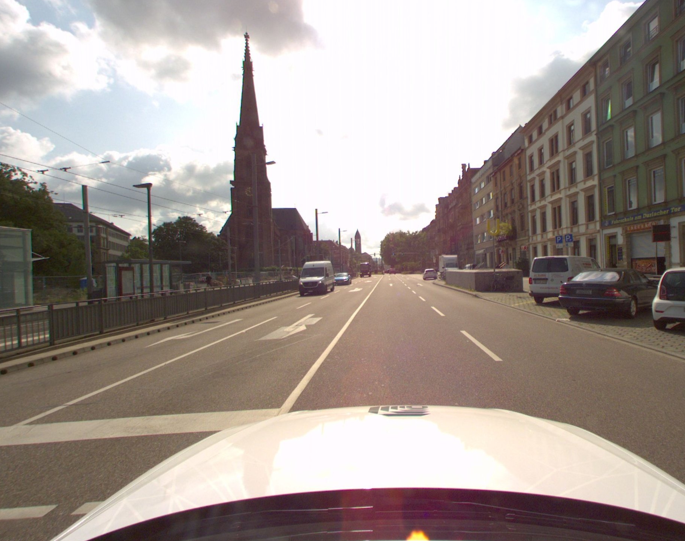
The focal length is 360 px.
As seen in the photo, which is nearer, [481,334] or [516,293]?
[481,334]

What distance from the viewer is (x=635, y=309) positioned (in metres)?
8.13

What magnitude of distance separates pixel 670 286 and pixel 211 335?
11885 mm

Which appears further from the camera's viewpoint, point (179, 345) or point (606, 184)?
point (606, 184)

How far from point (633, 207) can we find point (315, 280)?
75.4 ft

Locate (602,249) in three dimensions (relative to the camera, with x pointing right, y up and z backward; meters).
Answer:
(20.22, 1.60, -25.56)

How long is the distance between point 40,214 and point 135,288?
64.0 m

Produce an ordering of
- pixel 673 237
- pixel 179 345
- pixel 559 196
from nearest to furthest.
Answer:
pixel 179 345 → pixel 673 237 → pixel 559 196

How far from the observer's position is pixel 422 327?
9.68m

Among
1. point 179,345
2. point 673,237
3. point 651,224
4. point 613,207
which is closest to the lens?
point 179,345

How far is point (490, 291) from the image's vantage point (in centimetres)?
2193

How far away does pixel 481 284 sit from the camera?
2247cm

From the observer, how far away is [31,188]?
69213mm

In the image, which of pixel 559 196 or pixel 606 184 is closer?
pixel 606 184

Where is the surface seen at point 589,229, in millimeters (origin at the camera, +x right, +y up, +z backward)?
(20471, 3346, -27323)

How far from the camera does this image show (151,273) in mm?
31029

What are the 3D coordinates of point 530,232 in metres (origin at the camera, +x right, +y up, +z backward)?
(21.88, 4.35, -39.22)

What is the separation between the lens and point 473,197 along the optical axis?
64502 millimetres

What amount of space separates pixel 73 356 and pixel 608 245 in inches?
1221

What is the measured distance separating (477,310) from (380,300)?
638 cm

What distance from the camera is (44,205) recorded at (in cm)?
6869

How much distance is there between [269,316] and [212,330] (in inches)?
133

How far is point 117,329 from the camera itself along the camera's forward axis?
467 inches
